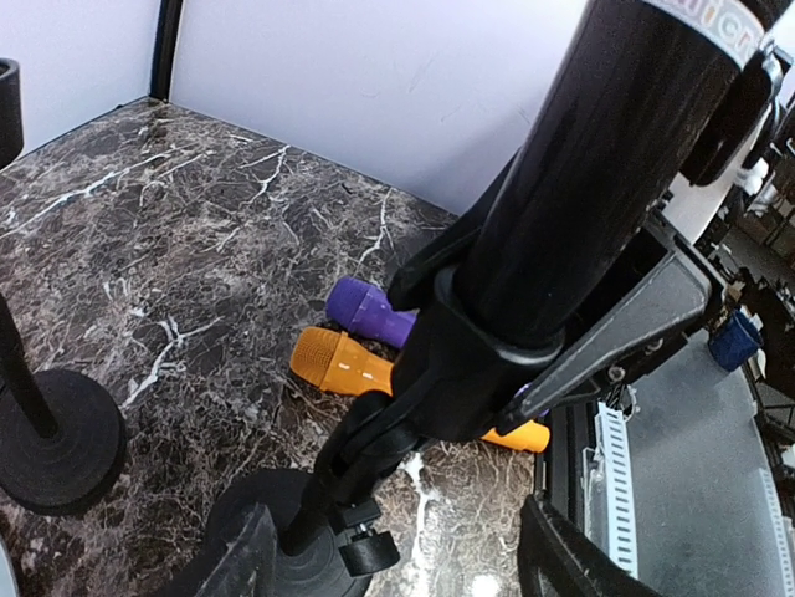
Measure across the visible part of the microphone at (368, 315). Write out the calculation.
Real span ≈ 4.2 cm
Edge pixels: (359, 334), (381, 291)
Span in pixels = √((381 − 359)² + (334 − 291)²) = 48 px
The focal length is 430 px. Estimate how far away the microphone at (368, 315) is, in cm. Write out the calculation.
Depth = focal length × real span / span in pixels = 430 × 4.2 / 48 = 37.6 cm
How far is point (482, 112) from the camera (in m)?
0.595
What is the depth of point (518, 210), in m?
0.090
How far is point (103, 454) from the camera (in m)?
0.223
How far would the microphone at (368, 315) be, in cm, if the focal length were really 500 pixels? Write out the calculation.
Depth = focal length × real span / span in pixels = 500 × 4.2 / 48 = 43.8 cm
